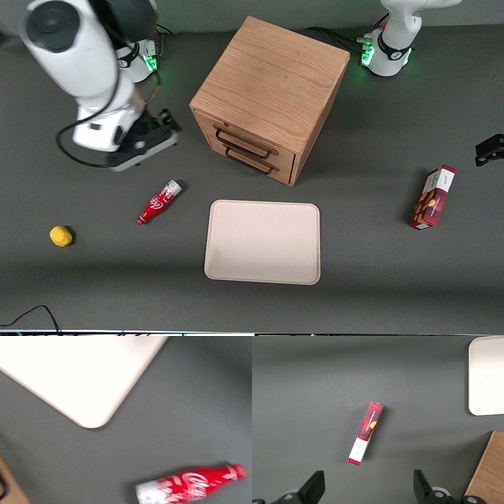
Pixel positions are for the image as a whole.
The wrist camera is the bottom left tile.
Actual length of the bottle @ <188, 486>, please. Round it. Reply in plain English.
Answer:
close to 8 in
Does a 4 in opening suffice to grasp the bottle @ <188, 486> across its width? Answer yes or no.
Answer:
Yes.
What's the range from the camera to the bottle @ <188, 486>? Round it. Reply in plain English.
Answer:
Somewhere near 21 in.
